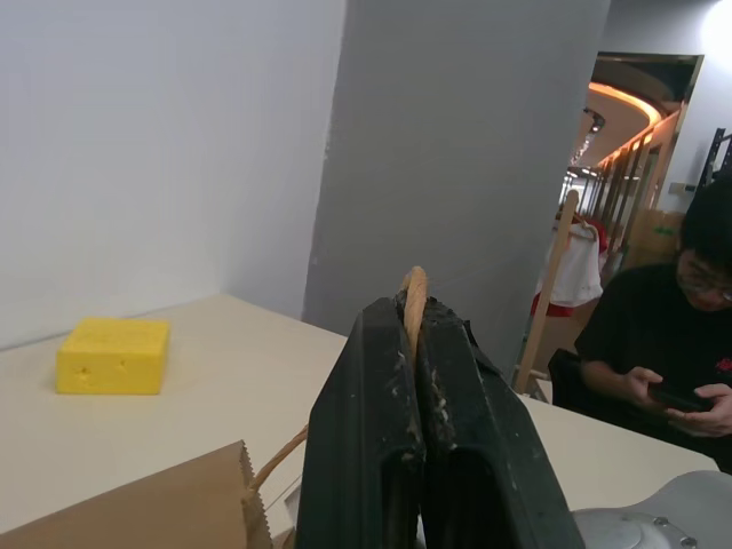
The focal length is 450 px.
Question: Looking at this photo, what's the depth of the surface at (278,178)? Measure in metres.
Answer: Around 0.856 m.

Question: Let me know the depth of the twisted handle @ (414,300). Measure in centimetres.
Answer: Around 8.3 cm.

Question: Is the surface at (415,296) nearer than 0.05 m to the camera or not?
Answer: No.

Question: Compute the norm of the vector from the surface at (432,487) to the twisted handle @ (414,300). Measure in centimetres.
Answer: Around 3.3 cm.

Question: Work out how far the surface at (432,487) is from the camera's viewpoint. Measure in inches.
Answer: Around 2.4 in.

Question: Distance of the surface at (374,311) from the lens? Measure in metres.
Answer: Around 0.081 m.

